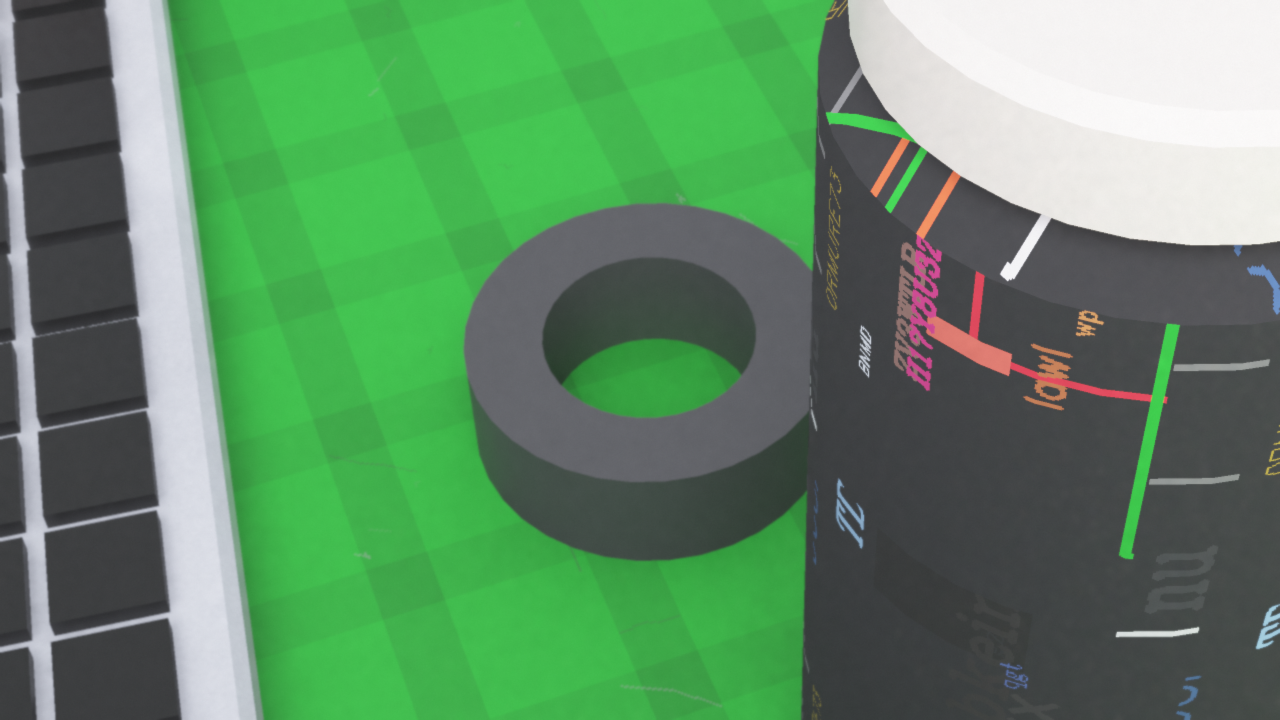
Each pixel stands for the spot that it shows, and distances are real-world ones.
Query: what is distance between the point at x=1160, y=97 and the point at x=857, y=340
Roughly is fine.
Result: 48 mm
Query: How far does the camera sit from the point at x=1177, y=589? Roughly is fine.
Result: 214 mm
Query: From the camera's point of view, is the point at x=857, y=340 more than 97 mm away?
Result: yes
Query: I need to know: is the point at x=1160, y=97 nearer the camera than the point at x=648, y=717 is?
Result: yes
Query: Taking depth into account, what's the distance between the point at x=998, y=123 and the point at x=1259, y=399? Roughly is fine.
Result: 36 mm
